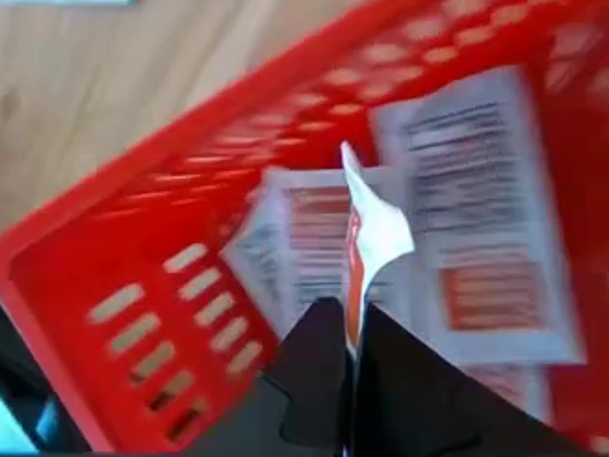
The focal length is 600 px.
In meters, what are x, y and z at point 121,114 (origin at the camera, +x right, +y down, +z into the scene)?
(-0.047, -0.029, 0.154)

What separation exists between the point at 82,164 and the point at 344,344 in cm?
10.5

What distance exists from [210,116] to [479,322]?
0.251ft

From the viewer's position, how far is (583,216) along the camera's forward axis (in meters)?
0.13

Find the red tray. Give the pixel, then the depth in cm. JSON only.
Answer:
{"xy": [160, 266], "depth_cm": 13.8}

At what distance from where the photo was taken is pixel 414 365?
79 mm

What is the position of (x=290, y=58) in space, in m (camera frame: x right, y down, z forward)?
(-0.002, -0.024, 0.084)

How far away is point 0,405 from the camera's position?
0.15 metres

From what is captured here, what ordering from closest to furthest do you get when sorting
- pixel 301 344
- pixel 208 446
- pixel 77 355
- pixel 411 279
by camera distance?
pixel 208 446 < pixel 301 344 < pixel 77 355 < pixel 411 279

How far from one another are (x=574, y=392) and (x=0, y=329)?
0.489 feet

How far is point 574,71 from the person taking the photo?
0.12 m

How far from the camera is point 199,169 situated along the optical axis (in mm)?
112

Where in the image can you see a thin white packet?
[372, 235]

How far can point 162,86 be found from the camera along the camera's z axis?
0.15 meters

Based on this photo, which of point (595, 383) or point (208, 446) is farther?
point (595, 383)

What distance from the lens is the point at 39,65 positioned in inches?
6.16

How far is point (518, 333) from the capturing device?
12.9cm

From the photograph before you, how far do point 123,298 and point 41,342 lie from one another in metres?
0.02

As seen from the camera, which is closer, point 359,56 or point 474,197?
point 359,56
